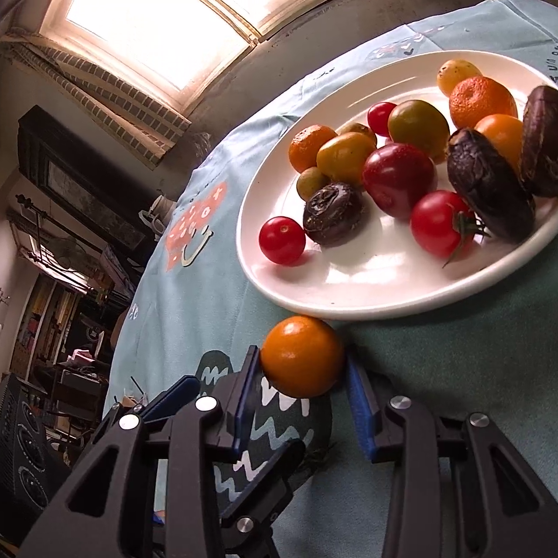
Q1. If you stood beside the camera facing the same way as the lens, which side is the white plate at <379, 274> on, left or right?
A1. right

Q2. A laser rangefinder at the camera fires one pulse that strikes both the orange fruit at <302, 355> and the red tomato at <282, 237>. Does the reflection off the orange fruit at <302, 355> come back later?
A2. no

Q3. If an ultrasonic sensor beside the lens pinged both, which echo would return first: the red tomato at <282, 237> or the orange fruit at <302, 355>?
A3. the orange fruit

